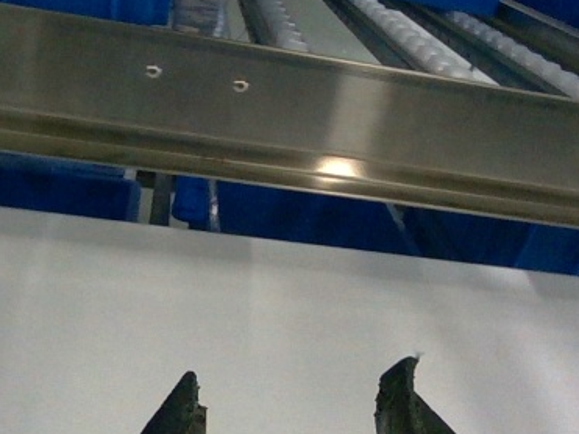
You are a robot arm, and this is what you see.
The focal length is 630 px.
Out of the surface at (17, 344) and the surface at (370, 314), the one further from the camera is the surface at (370, 314).
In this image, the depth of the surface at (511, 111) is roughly 440 millimeters.
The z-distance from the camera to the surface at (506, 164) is 465 millimeters.
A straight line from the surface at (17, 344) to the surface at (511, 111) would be 362 millimeters long.
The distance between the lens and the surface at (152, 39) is 371 millimeters.
